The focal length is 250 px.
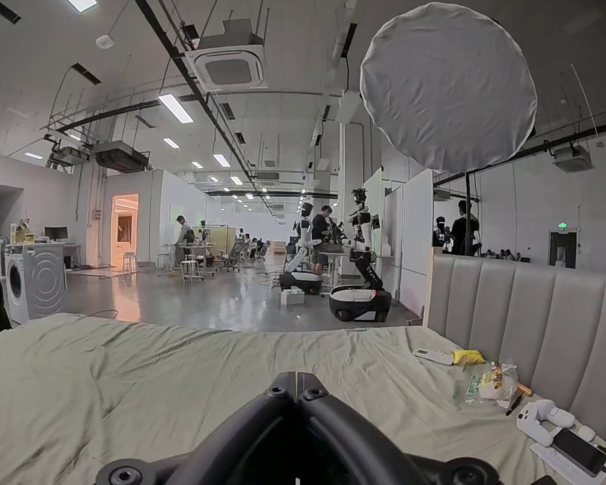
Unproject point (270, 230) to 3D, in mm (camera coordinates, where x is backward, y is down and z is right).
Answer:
(-7087, -346, -938)

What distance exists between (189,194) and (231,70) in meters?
5.100

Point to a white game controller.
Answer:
[531, 426]

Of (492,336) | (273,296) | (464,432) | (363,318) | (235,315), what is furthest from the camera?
(273,296)

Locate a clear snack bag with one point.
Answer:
(487, 382)

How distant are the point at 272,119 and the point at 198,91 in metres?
3.320

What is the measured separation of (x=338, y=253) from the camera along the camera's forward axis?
4.128 meters

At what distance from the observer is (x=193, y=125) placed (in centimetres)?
624.8

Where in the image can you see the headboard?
(560, 320)

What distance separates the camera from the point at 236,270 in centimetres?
646.7

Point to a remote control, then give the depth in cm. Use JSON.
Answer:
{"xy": [431, 357], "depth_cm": 71.6}

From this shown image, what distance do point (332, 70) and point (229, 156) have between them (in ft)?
14.414

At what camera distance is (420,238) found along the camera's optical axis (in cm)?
280.5

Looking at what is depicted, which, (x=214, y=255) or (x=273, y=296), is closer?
(x=273, y=296)

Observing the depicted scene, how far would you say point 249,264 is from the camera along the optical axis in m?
6.719

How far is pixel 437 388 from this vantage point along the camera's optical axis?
1.750 feet

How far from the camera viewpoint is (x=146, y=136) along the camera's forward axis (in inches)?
241.35

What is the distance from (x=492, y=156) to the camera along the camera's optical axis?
0.924 meters

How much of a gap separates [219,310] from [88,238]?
5.549m

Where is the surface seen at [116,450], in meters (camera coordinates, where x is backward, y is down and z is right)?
(-0.251, 0.363, -0.340)

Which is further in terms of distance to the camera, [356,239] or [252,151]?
[252,151]
